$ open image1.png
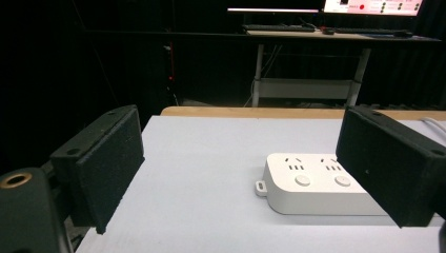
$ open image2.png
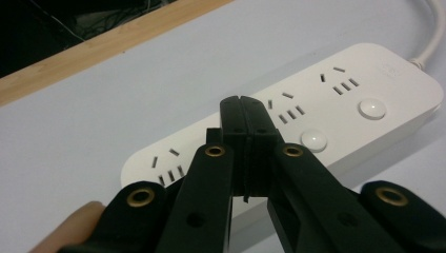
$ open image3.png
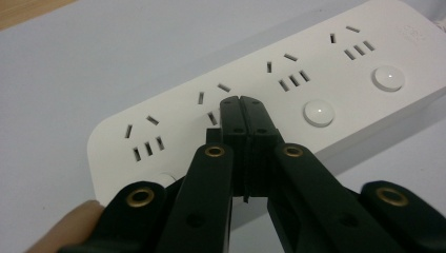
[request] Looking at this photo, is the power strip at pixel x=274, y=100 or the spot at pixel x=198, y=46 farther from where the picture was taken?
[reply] the spot at pixel x=198, y=46
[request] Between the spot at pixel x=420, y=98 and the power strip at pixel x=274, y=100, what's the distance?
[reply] 7.4 cm
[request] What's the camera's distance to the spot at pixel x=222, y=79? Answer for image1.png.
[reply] 213.7 cm
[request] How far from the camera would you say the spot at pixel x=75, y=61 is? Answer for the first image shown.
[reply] 112.9 cm
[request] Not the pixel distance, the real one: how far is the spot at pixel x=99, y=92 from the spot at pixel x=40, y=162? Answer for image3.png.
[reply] 6.3 cm
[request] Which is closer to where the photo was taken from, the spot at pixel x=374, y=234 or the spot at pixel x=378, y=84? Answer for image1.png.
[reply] the spot at pixel x=374, y=234
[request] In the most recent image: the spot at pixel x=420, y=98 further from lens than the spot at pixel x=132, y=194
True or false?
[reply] true
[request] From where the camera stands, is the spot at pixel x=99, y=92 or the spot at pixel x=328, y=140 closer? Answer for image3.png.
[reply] the spot at pixel x=328, y=140
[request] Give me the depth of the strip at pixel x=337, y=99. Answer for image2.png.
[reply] 15.1 cm
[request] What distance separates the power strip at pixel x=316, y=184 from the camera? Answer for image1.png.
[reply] 23.1 cm
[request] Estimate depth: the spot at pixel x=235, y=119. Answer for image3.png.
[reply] 9.2 cm
